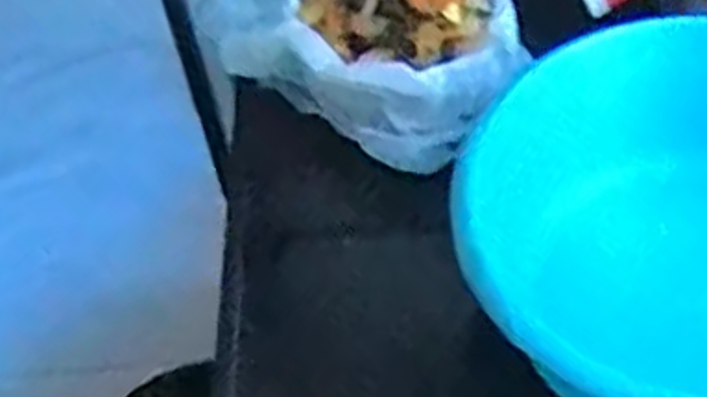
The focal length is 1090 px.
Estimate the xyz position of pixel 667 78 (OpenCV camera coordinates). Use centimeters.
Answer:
(21.1, -8.1, 72.5)

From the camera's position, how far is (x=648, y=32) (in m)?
0.715

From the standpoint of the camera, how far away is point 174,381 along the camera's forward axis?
51.80 inches

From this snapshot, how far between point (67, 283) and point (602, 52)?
1445mm

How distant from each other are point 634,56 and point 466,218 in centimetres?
16.0

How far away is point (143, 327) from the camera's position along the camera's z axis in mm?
1924

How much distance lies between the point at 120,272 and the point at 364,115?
1.257m

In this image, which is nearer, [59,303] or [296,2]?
[296,2]

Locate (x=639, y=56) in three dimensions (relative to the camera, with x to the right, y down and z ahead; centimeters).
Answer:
(19.0, -9.5, 71.8)

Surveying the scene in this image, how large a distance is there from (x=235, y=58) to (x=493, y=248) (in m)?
0.327

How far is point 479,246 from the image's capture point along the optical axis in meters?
0.684

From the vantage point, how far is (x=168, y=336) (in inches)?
75.21

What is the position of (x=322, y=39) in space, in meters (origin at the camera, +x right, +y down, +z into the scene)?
(-0.024, -0.120, 0.829)

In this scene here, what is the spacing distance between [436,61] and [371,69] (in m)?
0.048

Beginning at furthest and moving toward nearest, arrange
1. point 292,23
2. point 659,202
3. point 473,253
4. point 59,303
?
point 59,303
point 292,23
point 659,202
point 473,253

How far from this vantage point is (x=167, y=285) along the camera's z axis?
6.331 feet

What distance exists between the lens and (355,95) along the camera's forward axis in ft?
2.672

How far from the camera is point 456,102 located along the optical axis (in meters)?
0.805

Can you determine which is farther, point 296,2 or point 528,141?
point 296,2

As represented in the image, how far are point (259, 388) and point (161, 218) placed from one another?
1.293 m

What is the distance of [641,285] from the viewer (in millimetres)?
721

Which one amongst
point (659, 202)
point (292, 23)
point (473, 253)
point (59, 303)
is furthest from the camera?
point (59, 303)
